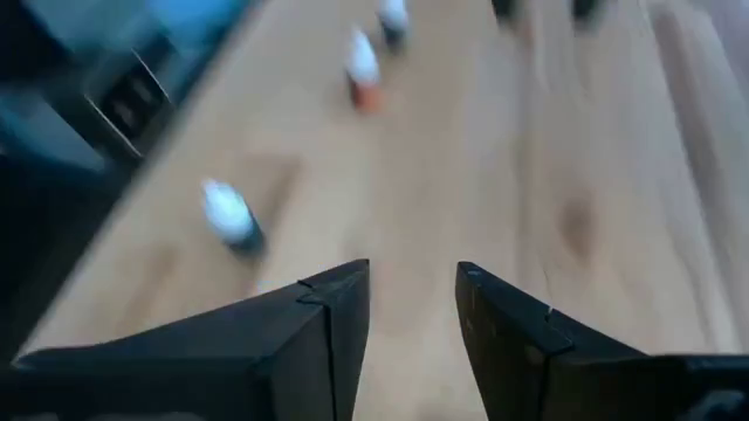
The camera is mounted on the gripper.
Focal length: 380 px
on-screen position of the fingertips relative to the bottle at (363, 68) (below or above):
below
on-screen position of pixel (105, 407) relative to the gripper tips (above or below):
below
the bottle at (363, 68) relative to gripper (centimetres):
2.2 left, 5.7 up and 14.6 forward
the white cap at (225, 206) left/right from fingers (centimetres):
7.9 left
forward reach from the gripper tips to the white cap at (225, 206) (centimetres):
6.0
